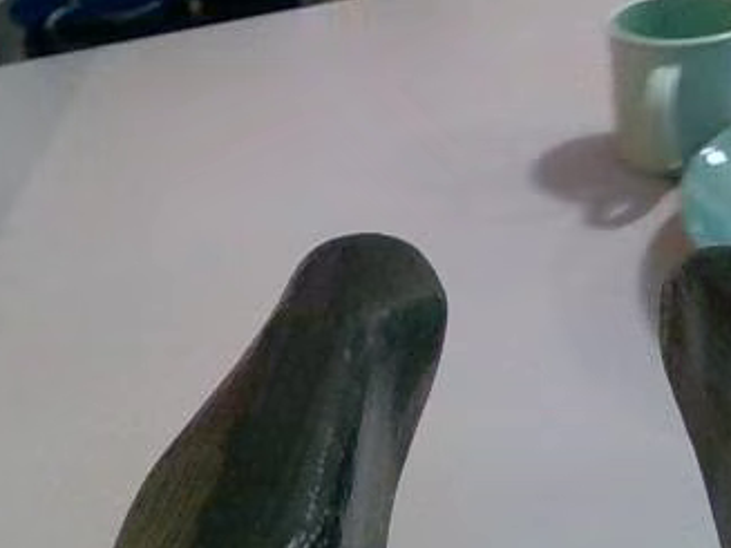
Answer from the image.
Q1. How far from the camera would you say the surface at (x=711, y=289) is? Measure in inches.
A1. Looks like 3.5 in.

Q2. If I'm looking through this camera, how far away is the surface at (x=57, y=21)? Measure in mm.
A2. It's about 967 mm away.

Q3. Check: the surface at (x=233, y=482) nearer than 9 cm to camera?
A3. yes

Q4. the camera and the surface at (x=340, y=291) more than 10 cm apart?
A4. no

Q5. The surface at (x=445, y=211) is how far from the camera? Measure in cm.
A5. Its depth is about 46.5 cm.

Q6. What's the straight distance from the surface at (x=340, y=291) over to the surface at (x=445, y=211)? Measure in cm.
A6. 38.2 cm

